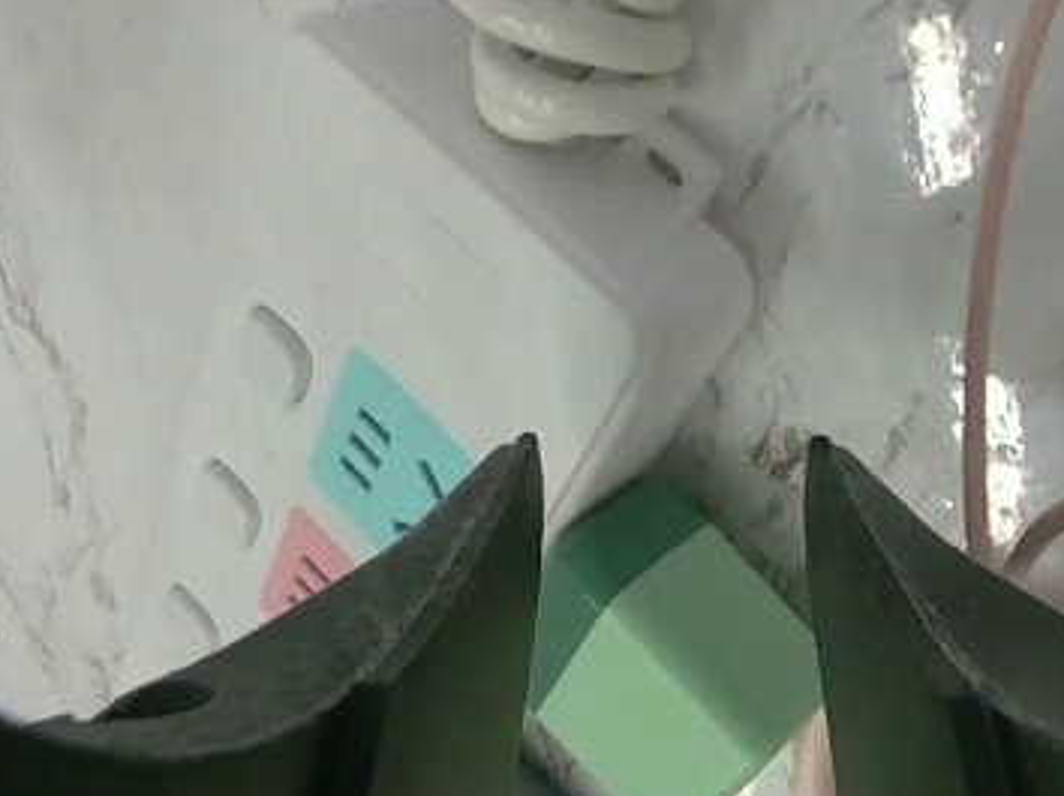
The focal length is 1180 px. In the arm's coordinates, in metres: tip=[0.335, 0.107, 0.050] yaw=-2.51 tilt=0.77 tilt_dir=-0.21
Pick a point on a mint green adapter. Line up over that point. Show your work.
Mint green adapter: at (674, 668)
Where the gripper would land: (812, 375)
Offset right in the image ≈ -0.006 m
Offset up in the image ≈ -0.037 m
Image right, in the arm's axes = (cos(yaw), sin(yaw)) = (cos(-2.51), sin(-2.51)) = (-0.807, -0.590)
Image up, in the arm's axes = (-sin(yaw), cos(yaw)) = (0.590, -0.807)
Move = offset right · image right + offset up · image up = -0.006 · (-0.807, -0.590) + (-0.037) · (0.590, -0.807) = (-0.017, 0.033) m
New position = tip + move = (0.335, 0.107) + (-0.017, 0.033) = (0.318, 0.140) m
Length of the move = √((-0.017)² + 0.033²) = 0.037 m
Lined up before moving (within 0.02 m)? 0.037 ≥ 0.02, so no
